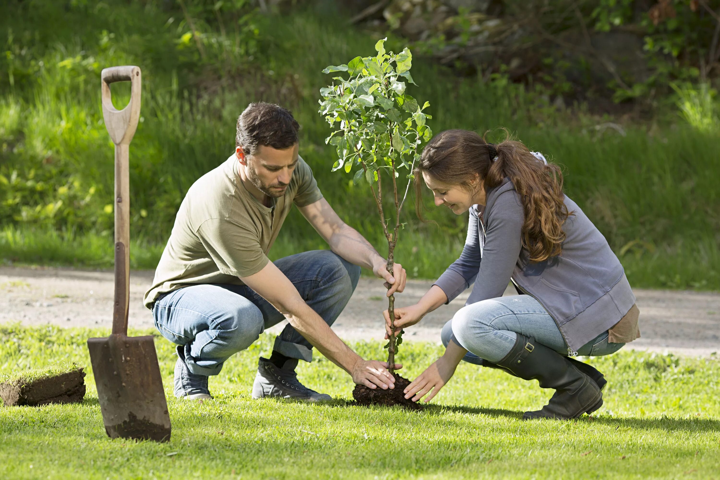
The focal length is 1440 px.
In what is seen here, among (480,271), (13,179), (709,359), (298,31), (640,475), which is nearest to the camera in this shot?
(640,475)

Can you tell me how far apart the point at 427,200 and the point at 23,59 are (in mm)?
9103

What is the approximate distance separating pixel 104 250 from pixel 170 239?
10.7m

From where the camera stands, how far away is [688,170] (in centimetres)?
1856

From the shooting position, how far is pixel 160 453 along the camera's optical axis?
5148 mm

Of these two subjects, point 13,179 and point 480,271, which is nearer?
point 480,271

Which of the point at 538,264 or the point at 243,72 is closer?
the point at 538,264

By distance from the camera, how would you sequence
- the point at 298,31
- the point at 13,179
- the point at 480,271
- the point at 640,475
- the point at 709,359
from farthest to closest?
the point at 298,31 → the point at 13,179 → the point at 709,359 → the point at 480,271 → the point at 640,475

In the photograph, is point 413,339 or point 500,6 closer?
point 413,339

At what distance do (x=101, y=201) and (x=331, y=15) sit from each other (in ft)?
27.8

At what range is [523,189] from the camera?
6.37 metres

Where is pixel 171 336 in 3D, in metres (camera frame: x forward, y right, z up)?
(7.33, -0.96, -0.49)

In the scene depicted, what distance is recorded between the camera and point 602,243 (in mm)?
6824

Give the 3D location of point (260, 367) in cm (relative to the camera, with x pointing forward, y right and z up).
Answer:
(781, -54, -69)

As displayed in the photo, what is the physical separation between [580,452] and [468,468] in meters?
0.62

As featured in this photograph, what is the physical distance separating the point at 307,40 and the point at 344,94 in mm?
17971

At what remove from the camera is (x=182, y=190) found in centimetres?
1981

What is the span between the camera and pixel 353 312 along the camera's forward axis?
1304 cm

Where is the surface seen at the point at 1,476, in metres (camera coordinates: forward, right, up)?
(4.58, -1.14, -0.75)

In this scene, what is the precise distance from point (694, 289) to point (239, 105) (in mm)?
9642

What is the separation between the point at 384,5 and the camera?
27781mm

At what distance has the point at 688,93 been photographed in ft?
69.9

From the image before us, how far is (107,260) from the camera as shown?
17.7m
